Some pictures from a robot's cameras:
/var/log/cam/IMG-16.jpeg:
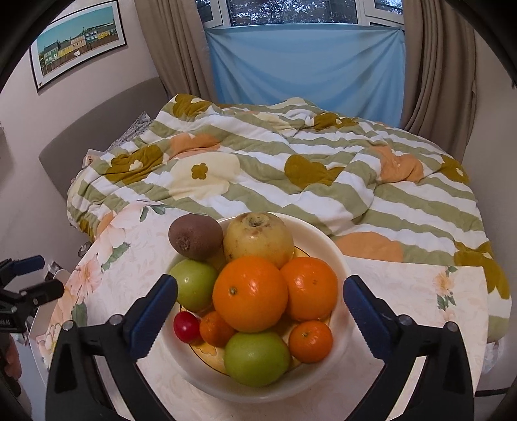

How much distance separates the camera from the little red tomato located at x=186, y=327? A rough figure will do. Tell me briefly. Estimated at 160 mm.
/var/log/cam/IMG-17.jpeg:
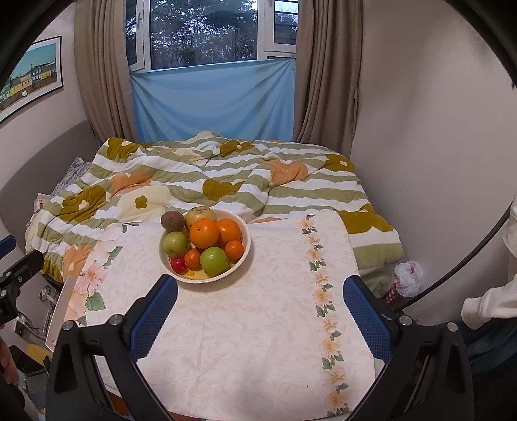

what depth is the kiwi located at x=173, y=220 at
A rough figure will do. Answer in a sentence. I'd estimate 373 mm.
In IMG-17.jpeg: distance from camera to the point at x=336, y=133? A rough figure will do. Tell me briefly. Close to 1329 mm.
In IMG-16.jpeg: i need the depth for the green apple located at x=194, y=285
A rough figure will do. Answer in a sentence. That's 167 mm.
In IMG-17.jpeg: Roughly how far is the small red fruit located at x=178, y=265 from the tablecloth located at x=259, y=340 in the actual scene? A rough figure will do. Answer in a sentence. My estimate is 205 mm.
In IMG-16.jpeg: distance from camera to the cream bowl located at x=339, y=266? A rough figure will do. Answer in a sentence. It's 180 mm away.
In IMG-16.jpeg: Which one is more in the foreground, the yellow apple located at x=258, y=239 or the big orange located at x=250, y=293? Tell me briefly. Should be the big orange.
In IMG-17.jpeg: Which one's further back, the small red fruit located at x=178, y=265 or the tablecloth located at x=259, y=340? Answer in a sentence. The farther one is the small red fruit.
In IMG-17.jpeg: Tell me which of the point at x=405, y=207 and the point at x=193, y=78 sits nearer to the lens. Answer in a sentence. The closer one is the point at x=405, y=207.
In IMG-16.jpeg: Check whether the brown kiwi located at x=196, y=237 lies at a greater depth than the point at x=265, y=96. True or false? False
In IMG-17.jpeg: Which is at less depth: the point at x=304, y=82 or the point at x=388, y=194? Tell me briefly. The point at x=388, y=194, by the look of it.
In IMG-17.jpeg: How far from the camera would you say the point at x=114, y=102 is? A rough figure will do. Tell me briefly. 1009 mm.
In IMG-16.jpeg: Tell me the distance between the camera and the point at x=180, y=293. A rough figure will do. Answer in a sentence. The depth is 167 mm.
